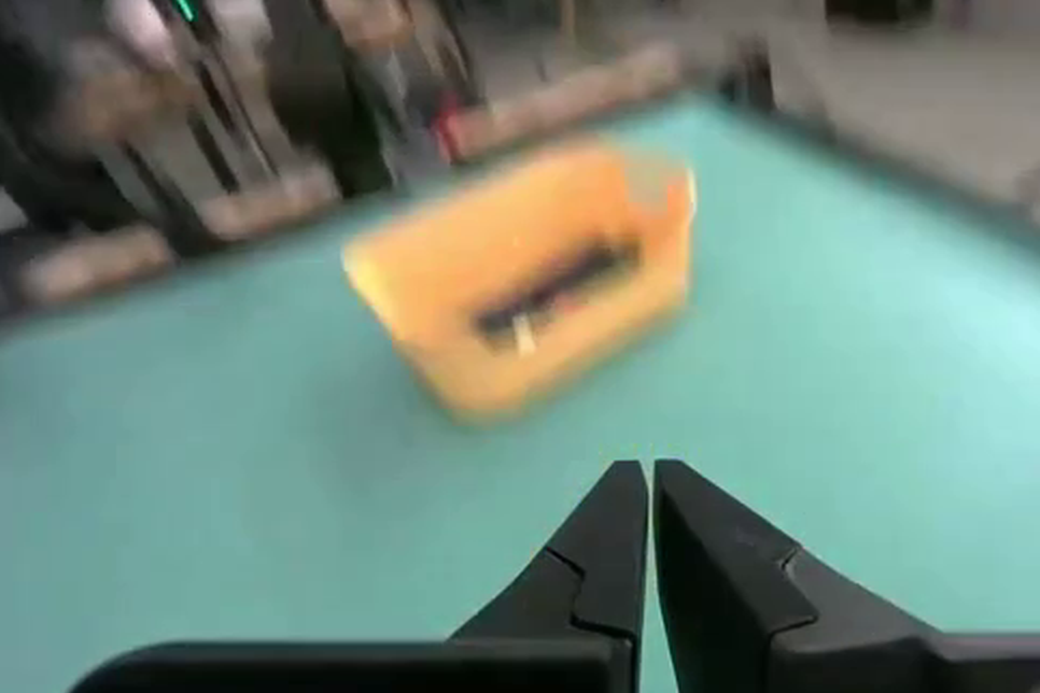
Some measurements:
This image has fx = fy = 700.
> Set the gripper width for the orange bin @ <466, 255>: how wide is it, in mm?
Approx. 185 mm
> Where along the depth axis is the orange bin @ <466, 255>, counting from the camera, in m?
Approx. 0.475 m
